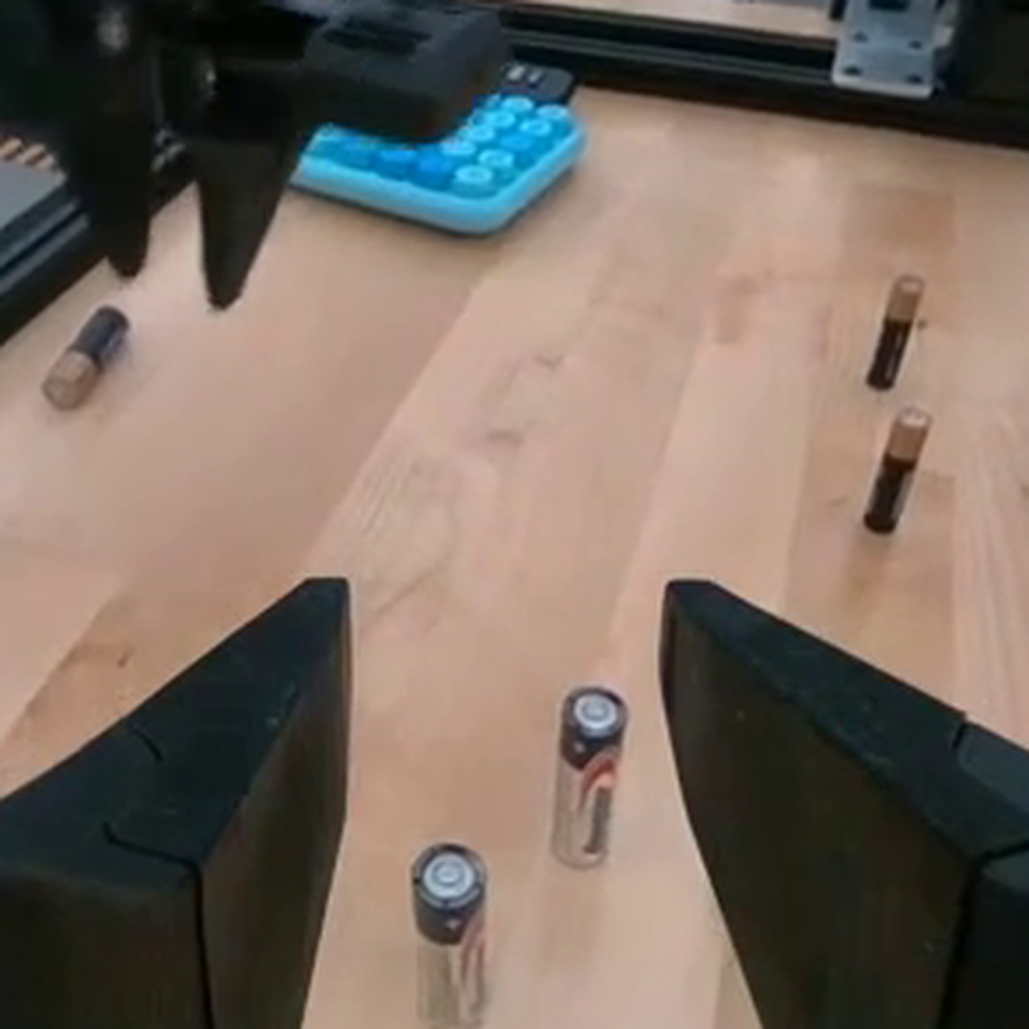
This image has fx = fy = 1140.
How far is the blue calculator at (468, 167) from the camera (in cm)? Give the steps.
True size: about 12.5 cm
Endpoints: (326, 195), (584, 145)
Size in pixels = sqrt((584 - 326)^2 + (195 - 145)^2) = 263 px
Depth = focal length * true size / size in pixels = 1140 * 12.5 / 263 = 54.2 cm
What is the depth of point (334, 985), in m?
0.249
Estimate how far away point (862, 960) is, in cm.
7.0
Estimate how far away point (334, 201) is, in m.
0.533
